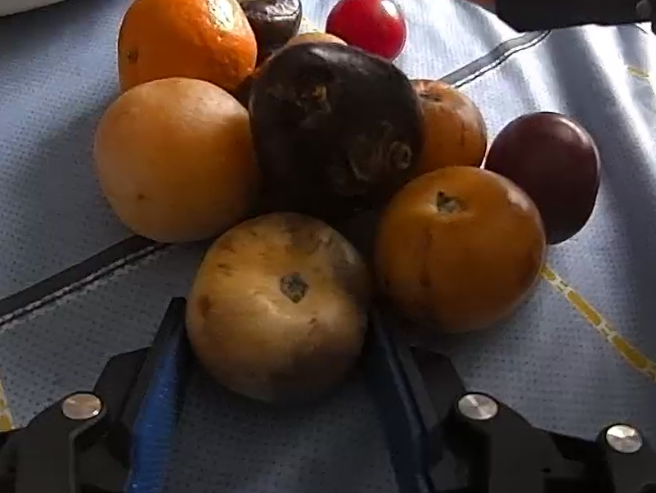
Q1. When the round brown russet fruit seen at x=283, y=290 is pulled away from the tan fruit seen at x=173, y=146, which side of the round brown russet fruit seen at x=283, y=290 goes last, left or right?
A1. left

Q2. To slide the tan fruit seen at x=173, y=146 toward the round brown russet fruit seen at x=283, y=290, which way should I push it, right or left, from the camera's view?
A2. right

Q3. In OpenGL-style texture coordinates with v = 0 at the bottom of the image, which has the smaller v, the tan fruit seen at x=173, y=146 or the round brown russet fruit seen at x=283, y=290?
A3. the round brown russet fruit

